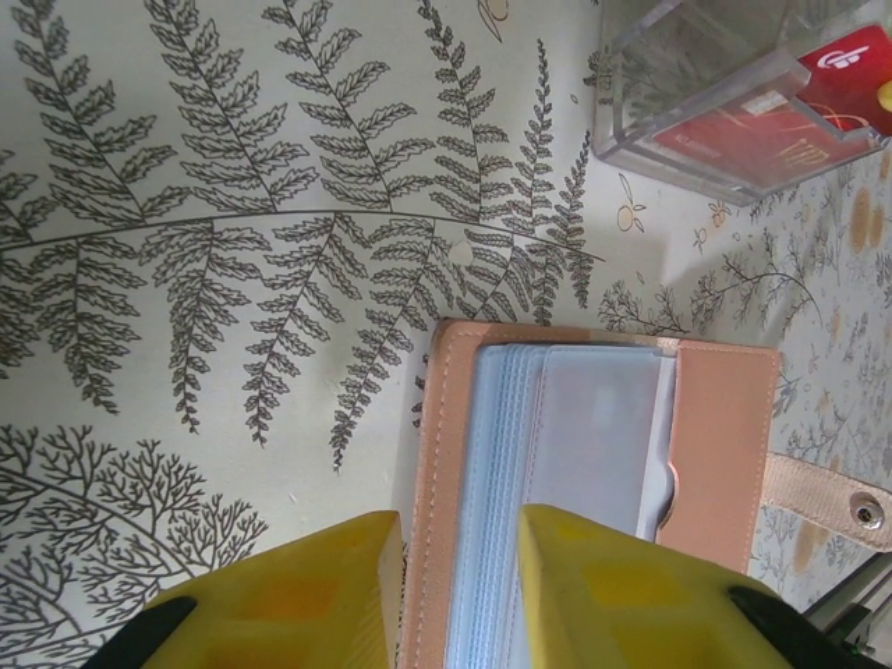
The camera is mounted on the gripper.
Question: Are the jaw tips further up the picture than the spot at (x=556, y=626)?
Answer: yes

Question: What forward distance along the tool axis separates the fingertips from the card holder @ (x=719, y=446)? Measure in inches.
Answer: around 3.4 in

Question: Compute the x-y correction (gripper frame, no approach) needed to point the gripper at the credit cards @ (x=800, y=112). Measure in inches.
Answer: 3.7 in right, then 2.5 in up

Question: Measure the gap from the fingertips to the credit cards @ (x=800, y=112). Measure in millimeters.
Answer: around 146 mm

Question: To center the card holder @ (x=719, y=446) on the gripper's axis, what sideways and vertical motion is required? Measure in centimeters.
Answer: 9.4 cm right, then 4.8 cm down

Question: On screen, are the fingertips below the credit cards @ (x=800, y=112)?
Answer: yes

